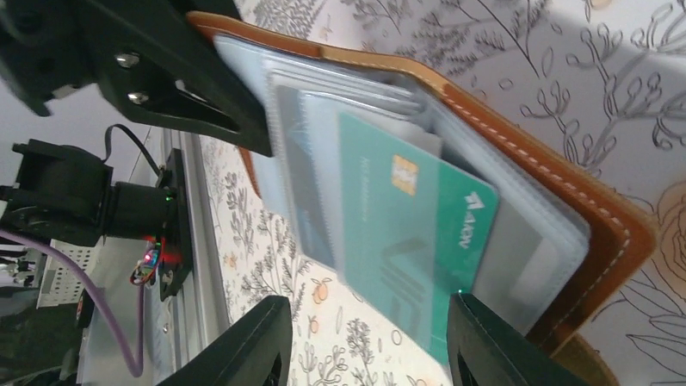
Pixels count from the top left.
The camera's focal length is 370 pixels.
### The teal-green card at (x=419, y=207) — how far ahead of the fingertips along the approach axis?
2.1 cm.

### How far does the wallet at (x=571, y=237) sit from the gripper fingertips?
5.0 cm.

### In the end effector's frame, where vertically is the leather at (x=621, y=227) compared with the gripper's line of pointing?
Up: 3.4 cm.

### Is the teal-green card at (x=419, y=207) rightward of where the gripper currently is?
Yes.

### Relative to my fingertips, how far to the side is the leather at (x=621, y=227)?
Right: 4.7 cm.

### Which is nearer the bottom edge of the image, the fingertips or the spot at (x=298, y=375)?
The spot at (x=298, y=375).

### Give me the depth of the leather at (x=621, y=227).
7.0 cm.

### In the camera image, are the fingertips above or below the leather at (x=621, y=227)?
Below.

